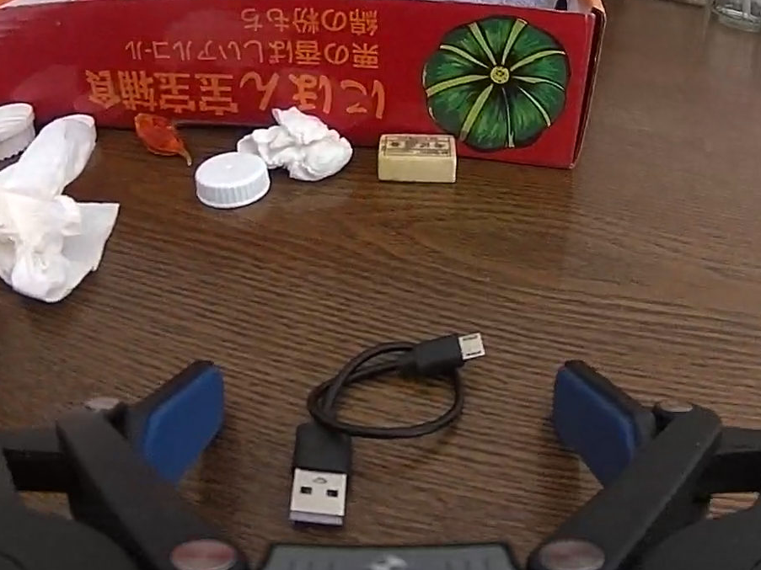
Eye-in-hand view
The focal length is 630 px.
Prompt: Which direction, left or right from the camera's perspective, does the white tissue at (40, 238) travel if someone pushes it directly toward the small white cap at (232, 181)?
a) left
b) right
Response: b

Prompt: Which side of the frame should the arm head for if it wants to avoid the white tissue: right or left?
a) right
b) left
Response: a

